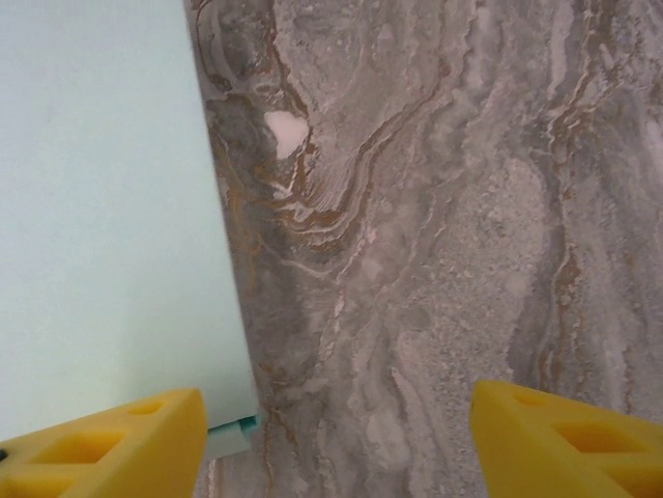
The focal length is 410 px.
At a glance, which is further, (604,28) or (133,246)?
(604,28)

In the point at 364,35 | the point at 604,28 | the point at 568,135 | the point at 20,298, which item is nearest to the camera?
the point at 20,298

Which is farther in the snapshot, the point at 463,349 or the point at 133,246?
the point at 463,349

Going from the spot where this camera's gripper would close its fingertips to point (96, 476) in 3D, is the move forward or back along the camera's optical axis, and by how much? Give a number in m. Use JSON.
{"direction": "back", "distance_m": 0.036}

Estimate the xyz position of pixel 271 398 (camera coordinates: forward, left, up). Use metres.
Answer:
(0.152, 0.023, -0.056)

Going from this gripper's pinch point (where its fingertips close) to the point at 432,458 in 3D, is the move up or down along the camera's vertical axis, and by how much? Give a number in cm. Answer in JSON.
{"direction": "down", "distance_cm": 5.0}

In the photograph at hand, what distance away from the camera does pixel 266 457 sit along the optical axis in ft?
0.48

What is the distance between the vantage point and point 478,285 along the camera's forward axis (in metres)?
0.18

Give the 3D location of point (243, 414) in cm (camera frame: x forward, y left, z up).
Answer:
(11.3, 2.5, -4.6)

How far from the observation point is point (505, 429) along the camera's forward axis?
0.08 meters

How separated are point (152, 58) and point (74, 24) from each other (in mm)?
25

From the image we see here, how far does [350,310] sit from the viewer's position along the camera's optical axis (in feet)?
0.55

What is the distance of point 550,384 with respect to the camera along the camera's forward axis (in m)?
0.19

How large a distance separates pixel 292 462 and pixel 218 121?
137mm

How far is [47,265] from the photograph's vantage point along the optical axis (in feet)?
0.36

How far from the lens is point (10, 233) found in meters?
0.11

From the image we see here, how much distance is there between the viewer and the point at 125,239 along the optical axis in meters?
0.11

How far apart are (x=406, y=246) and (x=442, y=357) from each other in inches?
1.98

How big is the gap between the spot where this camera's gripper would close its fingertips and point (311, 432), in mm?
70

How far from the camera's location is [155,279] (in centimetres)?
11.4

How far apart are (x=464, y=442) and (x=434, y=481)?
0.067 feet

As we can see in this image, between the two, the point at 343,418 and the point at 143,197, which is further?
the point at 343,418

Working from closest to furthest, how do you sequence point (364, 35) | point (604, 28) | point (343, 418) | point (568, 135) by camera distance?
1. point (343, 418)
2. point (364, 35)
3. point (568, 135)
4. point (604, 28)

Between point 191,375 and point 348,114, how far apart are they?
0.13 metres

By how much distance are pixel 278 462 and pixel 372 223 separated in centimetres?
10.1

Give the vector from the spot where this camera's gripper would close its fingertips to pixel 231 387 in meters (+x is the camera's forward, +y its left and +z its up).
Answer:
(0.019, 0.029, -0.003)

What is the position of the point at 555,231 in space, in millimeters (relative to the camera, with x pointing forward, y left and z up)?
(203, -113, 9)
